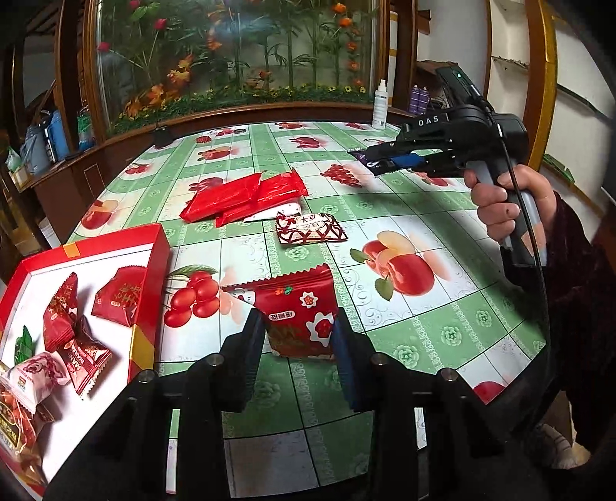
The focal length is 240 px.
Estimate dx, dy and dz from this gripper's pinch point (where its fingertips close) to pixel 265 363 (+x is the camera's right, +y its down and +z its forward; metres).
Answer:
(-0.021, 0.041, 0.019)

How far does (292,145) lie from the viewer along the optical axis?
49.2 centimetres

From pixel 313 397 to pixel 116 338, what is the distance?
154 millimetres

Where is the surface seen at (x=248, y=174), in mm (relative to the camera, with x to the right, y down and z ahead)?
(-80, -130, 374)

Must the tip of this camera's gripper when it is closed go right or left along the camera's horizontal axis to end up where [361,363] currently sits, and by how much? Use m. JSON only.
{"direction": "right", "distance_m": 0.023}

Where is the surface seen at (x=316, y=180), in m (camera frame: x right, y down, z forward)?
(0.031, -0.110, 0.352)

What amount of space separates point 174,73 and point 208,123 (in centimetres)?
40.0

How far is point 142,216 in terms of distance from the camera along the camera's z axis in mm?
288

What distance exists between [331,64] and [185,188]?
1.404 metres

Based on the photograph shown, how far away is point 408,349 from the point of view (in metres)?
0.154

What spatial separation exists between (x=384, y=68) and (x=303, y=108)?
65.8 centimetres

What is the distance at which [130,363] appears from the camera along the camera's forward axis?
100 mm

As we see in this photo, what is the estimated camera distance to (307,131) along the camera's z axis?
0.590 m

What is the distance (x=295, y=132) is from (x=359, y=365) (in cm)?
62.6

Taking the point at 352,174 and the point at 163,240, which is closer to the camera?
the point at 163,240

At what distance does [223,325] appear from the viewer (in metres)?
0.171

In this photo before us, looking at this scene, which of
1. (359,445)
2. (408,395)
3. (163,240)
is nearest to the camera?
(408,395)

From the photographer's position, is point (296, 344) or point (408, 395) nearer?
point (408, 395)

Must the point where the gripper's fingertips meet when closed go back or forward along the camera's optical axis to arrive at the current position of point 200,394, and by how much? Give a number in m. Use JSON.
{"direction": "back", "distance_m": 0.074}

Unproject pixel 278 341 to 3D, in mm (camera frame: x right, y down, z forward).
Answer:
(-10, 49, 126)

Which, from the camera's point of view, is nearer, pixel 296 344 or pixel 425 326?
pixel 296 344

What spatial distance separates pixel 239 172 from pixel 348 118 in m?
1.222

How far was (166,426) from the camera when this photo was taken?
53 mm

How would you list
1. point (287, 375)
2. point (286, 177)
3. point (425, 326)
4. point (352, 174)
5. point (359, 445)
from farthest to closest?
point (352, 174) > point (286, 177) > point (425, 326) > point (287, 375) > point (359, 445)

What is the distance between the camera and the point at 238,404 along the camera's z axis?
6.2cm

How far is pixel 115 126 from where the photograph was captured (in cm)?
98.0

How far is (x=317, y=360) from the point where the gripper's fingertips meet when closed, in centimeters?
4.7
